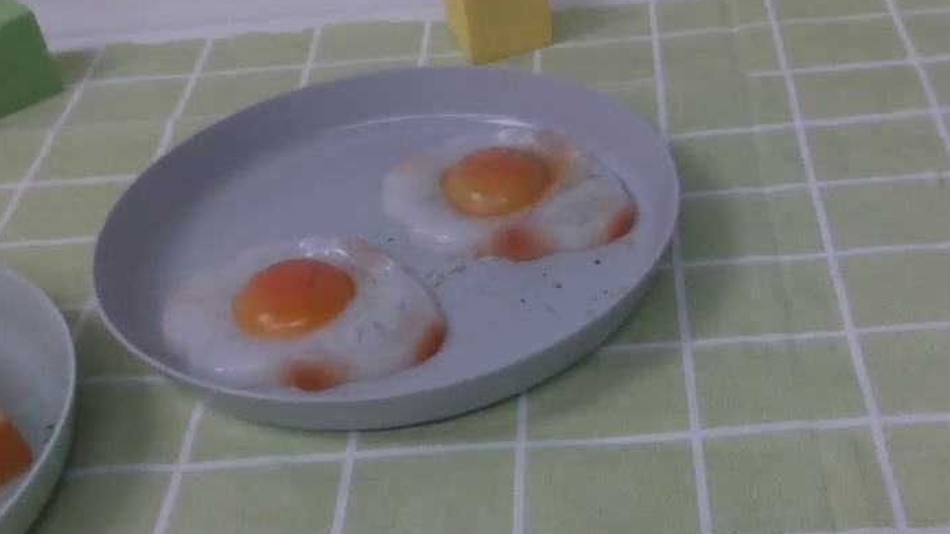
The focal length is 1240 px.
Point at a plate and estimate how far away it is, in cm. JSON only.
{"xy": [275, 175], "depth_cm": 44.7}
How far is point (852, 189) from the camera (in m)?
0.413
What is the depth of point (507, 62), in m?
0.503
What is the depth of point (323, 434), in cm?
34.9
